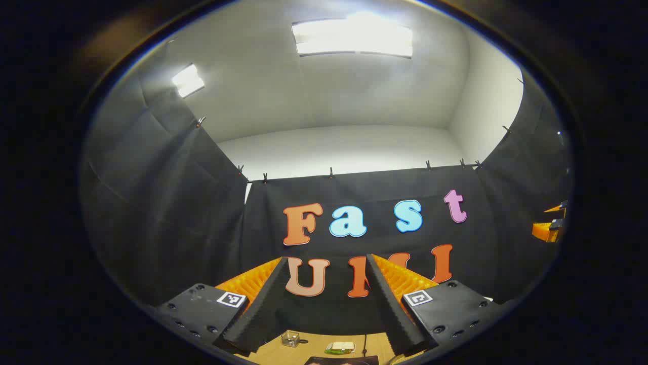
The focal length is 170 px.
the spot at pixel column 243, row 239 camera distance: 33.7 inches
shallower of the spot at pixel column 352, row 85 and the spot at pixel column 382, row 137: The spot at pixel column 352, row 85
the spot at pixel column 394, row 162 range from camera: 64.1 inches
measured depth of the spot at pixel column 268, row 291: 3.2 inches
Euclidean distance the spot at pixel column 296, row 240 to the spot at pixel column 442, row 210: 34.8 inches
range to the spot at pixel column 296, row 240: 33.3 inches
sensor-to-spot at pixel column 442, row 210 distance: 29.7 inches
